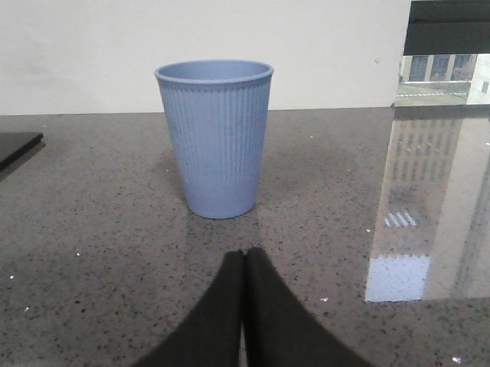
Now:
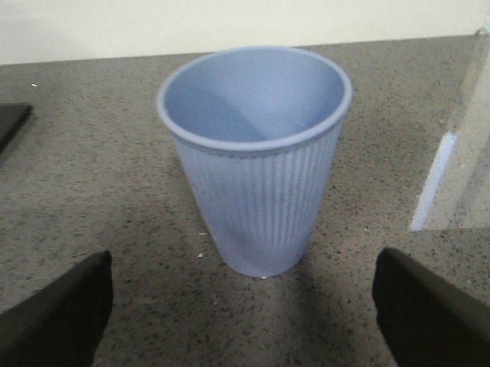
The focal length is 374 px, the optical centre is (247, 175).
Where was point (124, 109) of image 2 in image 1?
[119, 139]
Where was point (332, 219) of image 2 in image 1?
[275, 192]
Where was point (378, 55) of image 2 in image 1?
[318, 115]
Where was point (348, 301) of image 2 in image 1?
[281, 229]
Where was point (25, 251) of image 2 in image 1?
[35, 208]
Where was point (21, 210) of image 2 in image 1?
[31, 189]
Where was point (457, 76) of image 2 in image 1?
[374, 126]
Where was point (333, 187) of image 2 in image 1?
[277, 178]
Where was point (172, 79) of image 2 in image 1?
[165, 68]
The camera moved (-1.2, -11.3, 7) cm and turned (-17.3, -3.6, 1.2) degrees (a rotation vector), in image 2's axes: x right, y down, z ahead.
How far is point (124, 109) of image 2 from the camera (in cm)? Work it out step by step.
Match in image 1: (119, 139)
Lens distortion: small
Corrected for the turn = (119, 139) rotated by (17.3, 3.6, -1.2) degrees = (134, 23)
Shift in y = 23 - 109 = -86 px
Pixels from centre = 23 - 175 = -152 px
Depth = (focal length * move down - pixels from centre * move ahead) / shift = (374 * (-11.3) - (-152) * 7) / (-86) = (-4226.2 - (-1064)) / (-86) = -3162.2 / (-86) = 36.8 cm
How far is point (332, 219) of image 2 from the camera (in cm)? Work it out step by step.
Match in image 1: (275, 192)
Lens distortion: small
Corrected for the turn = (275, 192) rotated by (17.3, 3.6, -1.2) degrees = (299, 76)
Shift in y = 76 - 219 = -143 px
Pixels from centre = 76 - 175 = -99 px
Depth = (focal length * move down - pixels from centre * move ahead) / shift = (374 * (-11.3) - (-99) * 7) / (-143) = (-4226.2 - (-693)) / (-143) = -3533.2 / (-143) = 24.7 cm
